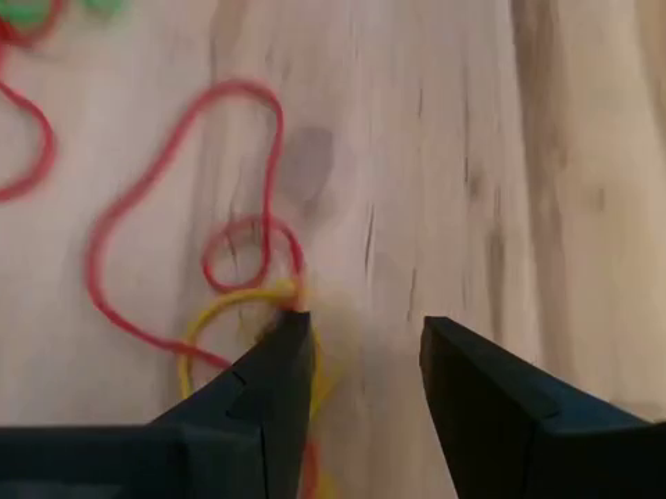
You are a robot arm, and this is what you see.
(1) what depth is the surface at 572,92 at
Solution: 14.3 cm.
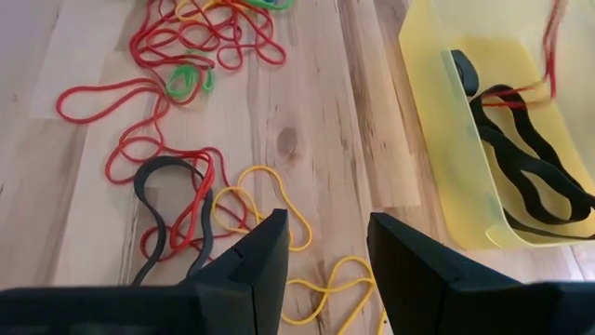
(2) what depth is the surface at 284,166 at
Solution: 24.2 cm.
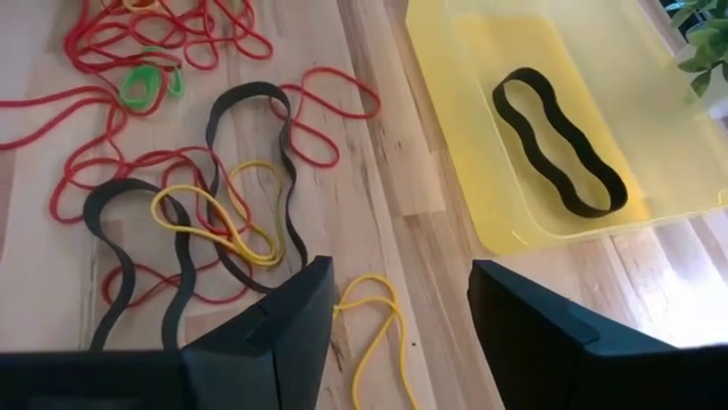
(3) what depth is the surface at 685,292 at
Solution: 27.9 cm.
